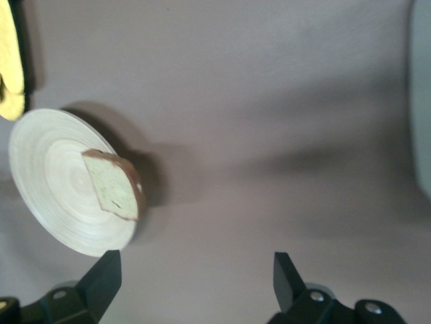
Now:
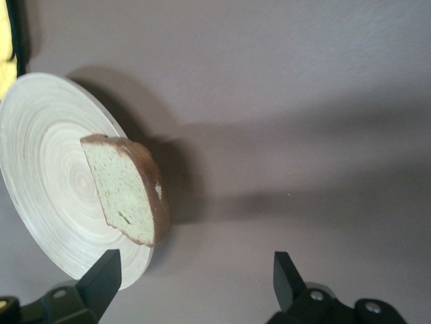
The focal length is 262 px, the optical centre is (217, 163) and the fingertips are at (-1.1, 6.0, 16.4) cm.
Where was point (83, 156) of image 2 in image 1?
[81, 163]
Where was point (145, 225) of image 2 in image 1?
[131, 208]
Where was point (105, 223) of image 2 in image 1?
[99, 209]
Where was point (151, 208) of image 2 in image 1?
[135, 198]
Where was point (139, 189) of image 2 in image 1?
[128, 187]
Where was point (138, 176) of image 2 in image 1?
[127, 179]
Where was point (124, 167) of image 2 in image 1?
[117, 173]
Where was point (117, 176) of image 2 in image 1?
[112, 179]
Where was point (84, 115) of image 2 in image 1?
[82, 136]
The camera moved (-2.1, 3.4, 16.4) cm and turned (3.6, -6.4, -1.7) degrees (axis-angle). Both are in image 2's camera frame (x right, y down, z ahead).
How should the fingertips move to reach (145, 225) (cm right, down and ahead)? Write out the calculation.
Same point in image 1: (131, 208)
Lens distortion: small
Corrected for the turn = (131, 208) rotated by (-3.6, 6.4, 1.7) degrees = (160, 221)
Parallax in x = 160 - 145 = 15 px
Pixels from centre = 160 - 217 = -57 px
Depth = (focal length * move right - pixels from centre * move ahead) / parallax = (262 * (-2.1) - (-57) * 16.4) / 15 = (-550.2 - (-934.8)) / 15 = 384.6 / 15 = 25.6 cm
Right of the camera = (x - centre x) * depth / focal length = (145 - 217) * 25.6 / 262 = -7.0 cm
Down from the camera = (y - centre y) * depth / focal length = (225 - 163) * 25.6 / 262 = 6.1 cm
Offset = (right, down, depth) - fingertips = (-7.0, 6.1, 25.6) - (-1.1, 6.0, 16.4) = (-5.9, 0.1, 9.2) cm
Would closing now pinch that exact spot? no
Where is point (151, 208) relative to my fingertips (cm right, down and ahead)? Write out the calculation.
Same point in image 1: (135, 198)
Lens distortion: small
Corrected for the turn = (135, 198) rotated by (-3.6, 6.4, 1.7) degrees = (164, 212)
Parallax in x = 164 - 151 = 13 px
Pixels from centre = 164 - 217 = -53 px
Depth = (focal length * move right - pixels from centre * move ahead) / parallax = (262 * (-2.1) - (-53) * 16.4) / 13 = (-550.2 - (-869.2)) / 13 = 319 / 13 = 24.5 cm
Right of the camera = (x - centre x) * depth / focal length = (151 - 217) * 24.5 / 262 = -6.2 cm
Down from the camera = (y - centre y) * depth / focal length = (208 - 163) * 24.5 / 262 = 4.2 cm
Offset = (right, down, depth) - fingertips = (-6.2, 4.2, 24.5) - (-1.1, 6.0, 16.4) = (-5.1, -1.8, 8.1) cm
Would closing now pinch that exact spot? no
